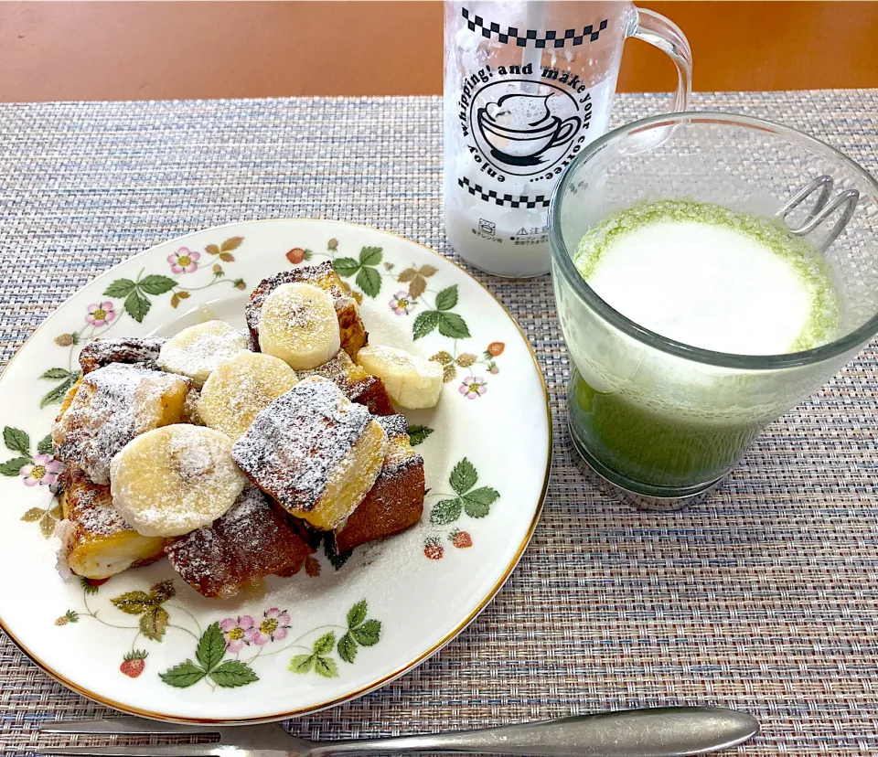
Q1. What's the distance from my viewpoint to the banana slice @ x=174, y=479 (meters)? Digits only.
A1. 0.334

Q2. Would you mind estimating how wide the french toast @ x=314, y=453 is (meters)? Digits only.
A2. 0.037

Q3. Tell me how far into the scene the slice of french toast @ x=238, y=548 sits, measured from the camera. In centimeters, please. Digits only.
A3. 33.5

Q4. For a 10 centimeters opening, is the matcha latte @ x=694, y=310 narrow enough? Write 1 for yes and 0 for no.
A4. 1

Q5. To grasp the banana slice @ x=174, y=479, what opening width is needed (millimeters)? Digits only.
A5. 35

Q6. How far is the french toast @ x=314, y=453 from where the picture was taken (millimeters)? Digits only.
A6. 333

